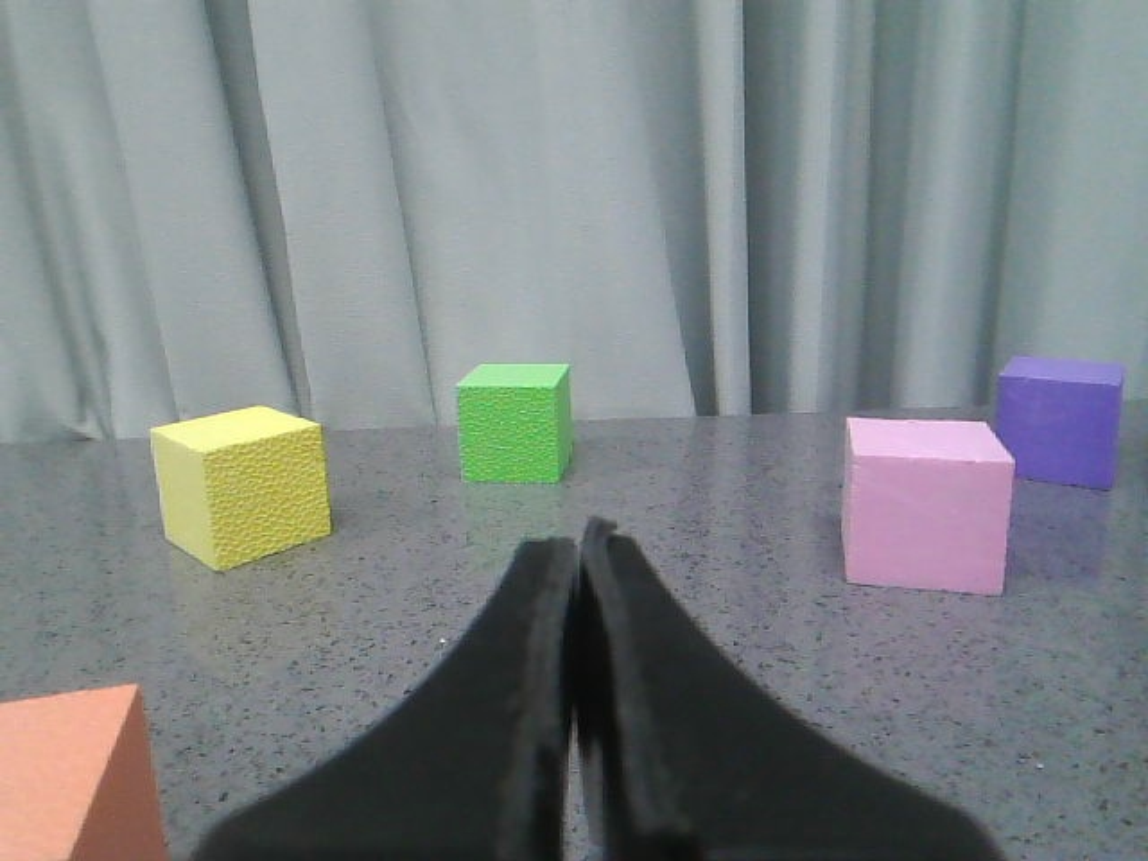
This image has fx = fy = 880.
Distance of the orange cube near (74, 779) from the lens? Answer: 18.0 cm
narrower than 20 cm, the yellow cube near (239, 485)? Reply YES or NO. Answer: YES
